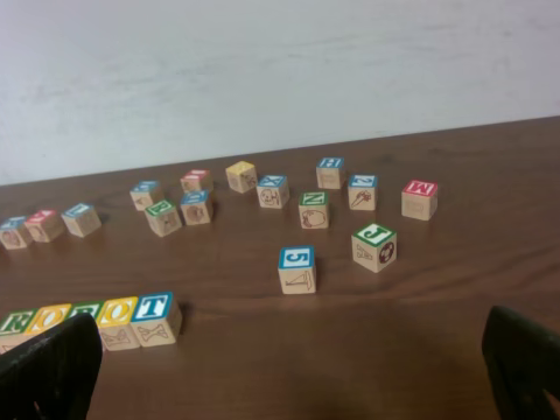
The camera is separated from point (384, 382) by 25 centimetres.
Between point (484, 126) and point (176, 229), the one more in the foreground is point (176, 229).
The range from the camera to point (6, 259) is 47 centimetres.
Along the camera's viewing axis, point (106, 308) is 32 centimetres out.
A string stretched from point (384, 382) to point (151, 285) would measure 24 centimetres.
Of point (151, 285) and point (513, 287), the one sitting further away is point (151, 285).
